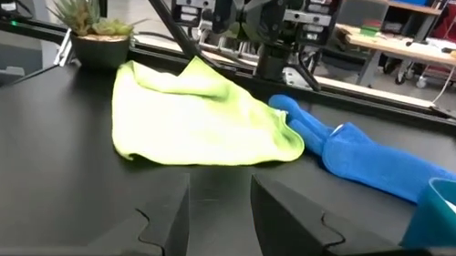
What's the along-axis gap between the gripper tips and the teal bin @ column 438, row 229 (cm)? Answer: ~9.0 centimeters
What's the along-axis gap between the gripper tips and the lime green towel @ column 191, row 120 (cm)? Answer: ~28.3 centimeters
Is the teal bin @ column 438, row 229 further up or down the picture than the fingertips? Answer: Down
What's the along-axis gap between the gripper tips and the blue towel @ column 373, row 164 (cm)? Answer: ~21.3 centimeters
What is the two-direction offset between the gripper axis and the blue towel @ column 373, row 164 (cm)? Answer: Right by 20.0 centimeters, down by 9.7 centimeters
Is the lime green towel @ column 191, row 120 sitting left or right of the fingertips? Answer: Left
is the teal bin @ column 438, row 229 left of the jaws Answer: No
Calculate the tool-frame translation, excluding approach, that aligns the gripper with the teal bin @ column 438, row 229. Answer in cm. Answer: Right by 17.8 centimeters, down by 9.1 centimeters
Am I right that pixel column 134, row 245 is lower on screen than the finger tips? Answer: Yes
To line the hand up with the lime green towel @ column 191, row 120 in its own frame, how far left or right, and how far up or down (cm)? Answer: Left by 1.1 centimeters, down by 6.7 centimeters
